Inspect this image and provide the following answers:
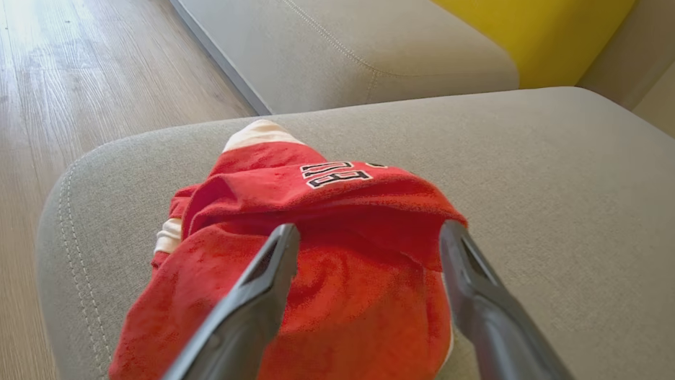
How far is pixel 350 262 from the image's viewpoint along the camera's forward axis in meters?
0.136

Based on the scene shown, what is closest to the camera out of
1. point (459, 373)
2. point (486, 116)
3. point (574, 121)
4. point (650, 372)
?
point (459, 373)

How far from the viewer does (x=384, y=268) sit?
0.456ft

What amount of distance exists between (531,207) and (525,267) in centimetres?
7.8

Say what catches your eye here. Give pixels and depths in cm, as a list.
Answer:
- grey seat [589,205]: 34.6 cm

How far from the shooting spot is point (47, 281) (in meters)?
0.217

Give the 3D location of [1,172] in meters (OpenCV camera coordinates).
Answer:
(-0.559, -0.029, 0.616)

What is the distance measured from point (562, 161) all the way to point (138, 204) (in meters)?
0.419

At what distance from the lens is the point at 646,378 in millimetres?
224

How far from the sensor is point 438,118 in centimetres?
39.0

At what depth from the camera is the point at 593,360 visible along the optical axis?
8.83 inches

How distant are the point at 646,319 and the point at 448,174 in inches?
7.50

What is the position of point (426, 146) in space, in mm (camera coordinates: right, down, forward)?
(88, -43, 345)

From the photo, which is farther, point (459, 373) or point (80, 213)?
point (80, 213)

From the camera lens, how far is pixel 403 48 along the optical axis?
550 mm

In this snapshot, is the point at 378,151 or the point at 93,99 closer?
the point at 378,151

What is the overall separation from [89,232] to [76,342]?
0.206 ft

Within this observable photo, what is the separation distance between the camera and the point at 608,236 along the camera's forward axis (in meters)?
0.317
